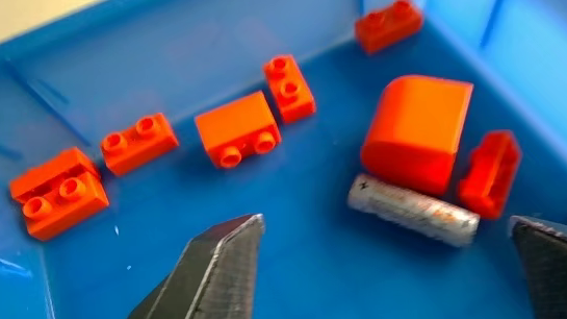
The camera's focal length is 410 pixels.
1. narrower than 2.6 centimeters, the battery at (445, 222)? Yes or no?
Yes.
2. The battery at (445, 222), length end to end?
5.0 centimeters.
3. How far away from the viewer does the battery at (445, 222) sit?
15.5 centimeters.
